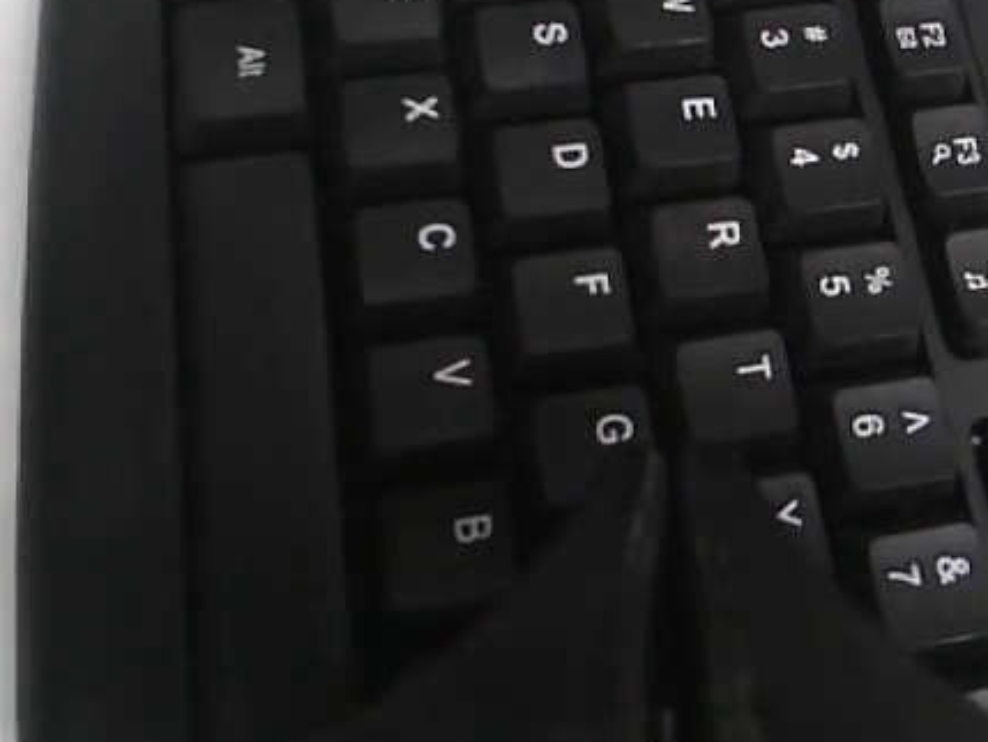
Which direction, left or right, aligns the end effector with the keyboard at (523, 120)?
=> It's left for the keyboard at (523, 120).
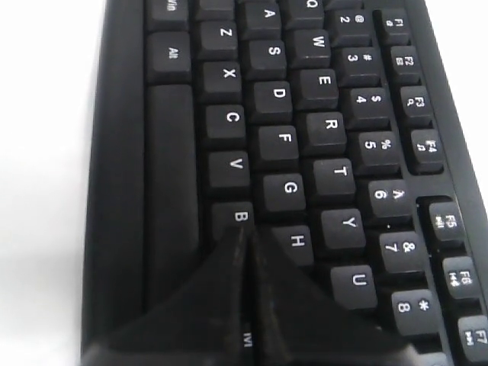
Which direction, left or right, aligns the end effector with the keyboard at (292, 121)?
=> It's right for the keyboard at (292, 121).
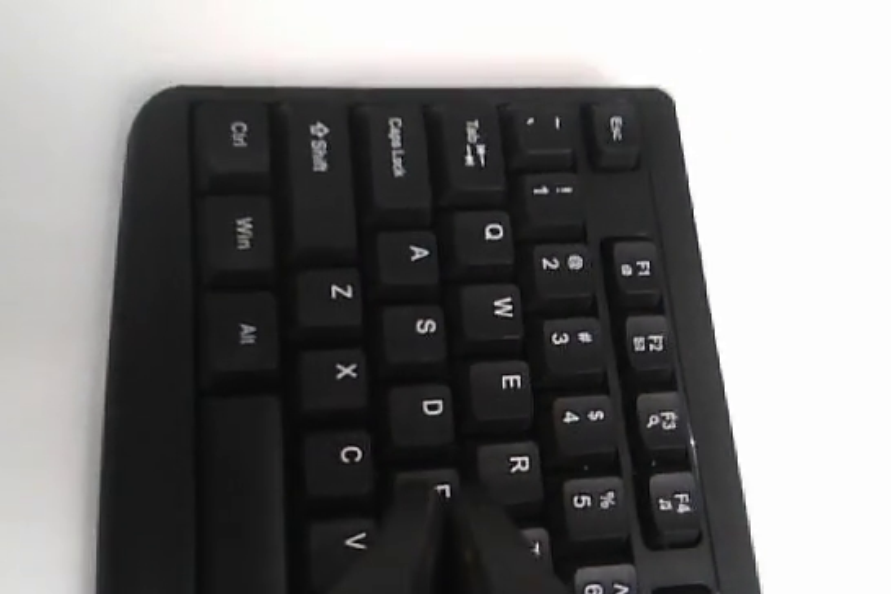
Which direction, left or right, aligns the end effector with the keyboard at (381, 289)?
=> It's left for the keyboard at (381, 289).
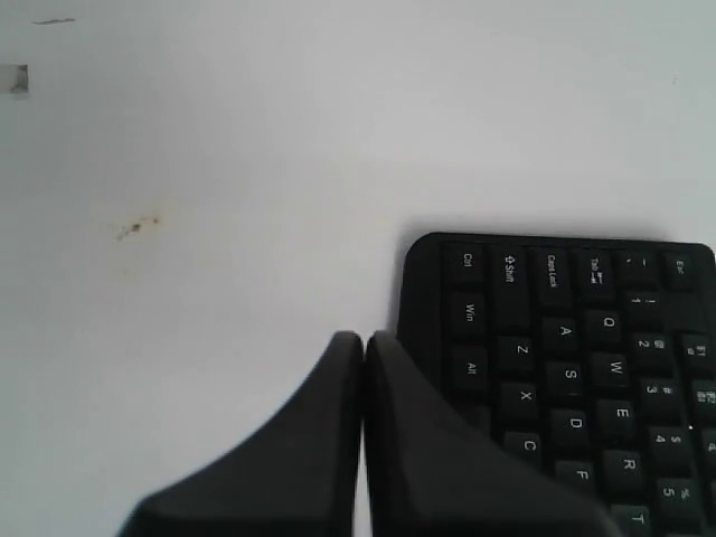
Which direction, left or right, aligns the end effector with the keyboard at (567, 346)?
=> It's right for the keyboard at (567, 346).
